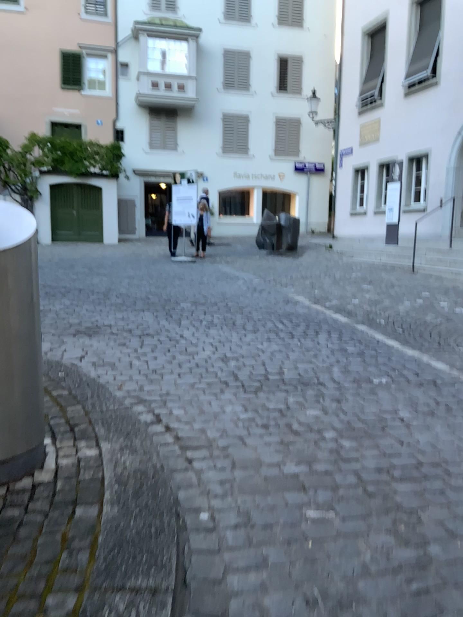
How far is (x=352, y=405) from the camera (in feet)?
12.0

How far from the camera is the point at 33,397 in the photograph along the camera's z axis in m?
2.19

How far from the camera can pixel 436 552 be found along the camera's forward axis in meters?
2.08

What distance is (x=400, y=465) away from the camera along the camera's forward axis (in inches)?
110

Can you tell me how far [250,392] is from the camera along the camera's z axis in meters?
3.80

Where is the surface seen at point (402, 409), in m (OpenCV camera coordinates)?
(1.23, 0.77, 3.63)

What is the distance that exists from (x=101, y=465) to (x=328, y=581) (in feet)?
3.58

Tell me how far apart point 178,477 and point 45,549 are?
800 millimetres

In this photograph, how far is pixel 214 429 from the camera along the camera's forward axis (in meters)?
3.10

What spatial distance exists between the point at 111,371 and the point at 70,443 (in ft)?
4.61

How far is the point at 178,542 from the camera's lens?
1.85 meters

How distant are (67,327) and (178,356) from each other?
1.23 metres

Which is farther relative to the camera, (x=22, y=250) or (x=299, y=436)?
(x=299, y=436)

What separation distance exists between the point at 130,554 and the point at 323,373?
2.85 m

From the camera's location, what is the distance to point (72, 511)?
6.44 feet

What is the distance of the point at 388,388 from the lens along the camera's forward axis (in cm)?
409

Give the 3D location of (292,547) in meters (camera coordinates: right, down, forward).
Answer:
(0.24, 0.97, 2.02)

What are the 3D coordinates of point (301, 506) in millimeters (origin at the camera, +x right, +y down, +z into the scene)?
(321, 927, 2307)

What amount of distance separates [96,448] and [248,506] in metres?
0.79
